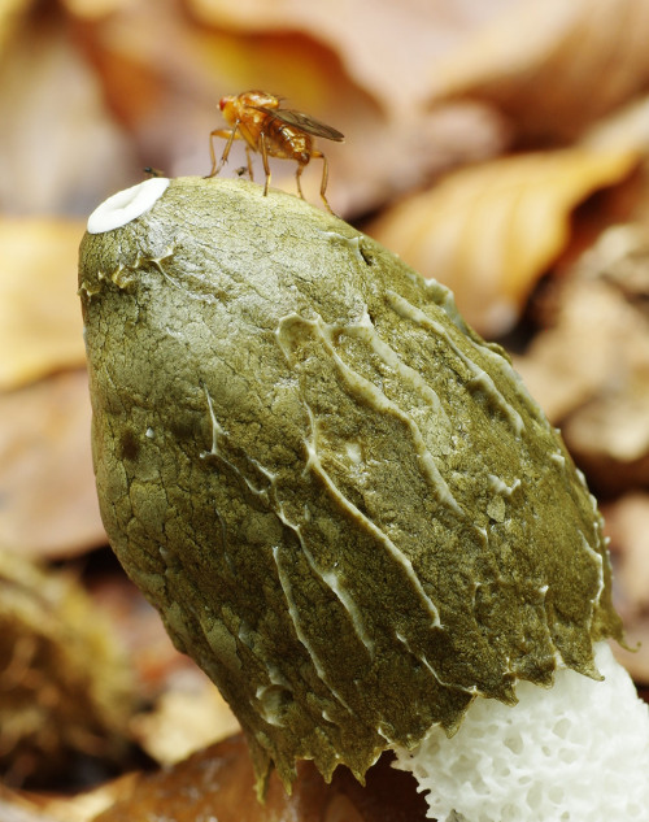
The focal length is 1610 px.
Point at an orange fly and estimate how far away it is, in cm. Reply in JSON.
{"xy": [271, 135], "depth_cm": 11.1}
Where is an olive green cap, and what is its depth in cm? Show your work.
Pixel: (329, 479)
Edges: (136, 220), (495, 697)
Span in pixels = √((495 − 136)² + (697 − 220)²) = 597 px
Real span ≈ 3.8 cm
Depth = focal length × real span / span in pixels = 1610 × 3.8 / 597 = 10.2 cm
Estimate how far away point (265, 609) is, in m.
0.10
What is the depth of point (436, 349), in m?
0.10
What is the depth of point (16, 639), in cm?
16.6
